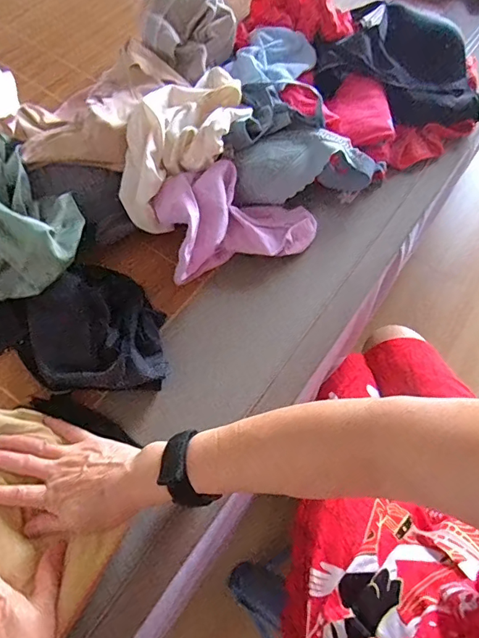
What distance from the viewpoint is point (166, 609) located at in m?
0.437

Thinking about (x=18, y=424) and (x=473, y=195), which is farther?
(x=473, y=195)

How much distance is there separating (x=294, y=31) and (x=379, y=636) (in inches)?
30.48

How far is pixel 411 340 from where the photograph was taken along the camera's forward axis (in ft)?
2.163

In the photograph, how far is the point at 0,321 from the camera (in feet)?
1.711

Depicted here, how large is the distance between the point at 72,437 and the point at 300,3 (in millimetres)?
696

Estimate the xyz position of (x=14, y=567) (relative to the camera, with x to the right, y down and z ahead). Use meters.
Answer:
(-0.191, 0.211, 0.389)

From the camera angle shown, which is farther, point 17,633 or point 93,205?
point 93,205

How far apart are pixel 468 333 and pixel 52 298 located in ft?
3.532

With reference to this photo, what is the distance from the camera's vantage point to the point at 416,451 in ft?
0.891

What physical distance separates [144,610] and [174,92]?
586 mm

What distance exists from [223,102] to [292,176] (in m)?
0.130

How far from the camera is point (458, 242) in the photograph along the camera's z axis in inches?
54.48

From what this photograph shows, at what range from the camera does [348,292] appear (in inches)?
23.18

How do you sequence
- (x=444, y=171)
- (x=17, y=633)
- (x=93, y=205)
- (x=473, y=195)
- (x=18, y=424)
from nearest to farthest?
(x=17, y=633)
(x=18, y=424)
(x=93, y=205)
(x=444, y=171)
(x=473, y=195)

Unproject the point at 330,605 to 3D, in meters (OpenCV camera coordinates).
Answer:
(0.089, 0.281, 0.446)

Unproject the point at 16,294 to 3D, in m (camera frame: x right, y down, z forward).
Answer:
(-0.247, -0.027, 0.514)

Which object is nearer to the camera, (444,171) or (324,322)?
(324,322)

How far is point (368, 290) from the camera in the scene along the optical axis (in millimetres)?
590

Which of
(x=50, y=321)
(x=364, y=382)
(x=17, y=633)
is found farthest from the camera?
(x=364, y=382)

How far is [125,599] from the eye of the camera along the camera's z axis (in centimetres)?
41.9

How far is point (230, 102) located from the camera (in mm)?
594

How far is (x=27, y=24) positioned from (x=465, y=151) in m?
0.738
